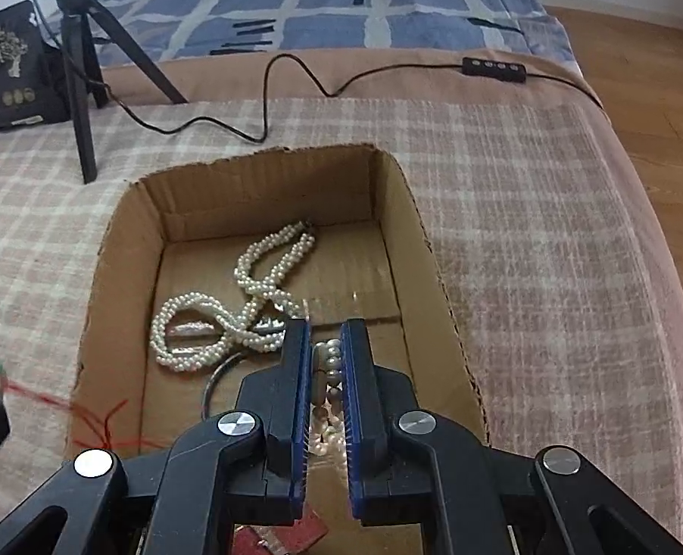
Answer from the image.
<question>Camera distance of the surface at <350, 537>? No need to be exact. Spell it out.</question>
<answer>twenty centimetres</answer>
<question>Which one is deeper in the image, the surface at <338, 225> or the surface at <110, 58>?</question>
<answer>the surface at <110, 58></answer>
<question>How far does the camera sit from the surface at <285, 44>? No need to be exact. Spell it out.</question>
<answer>fifty-three centimetres</answer>
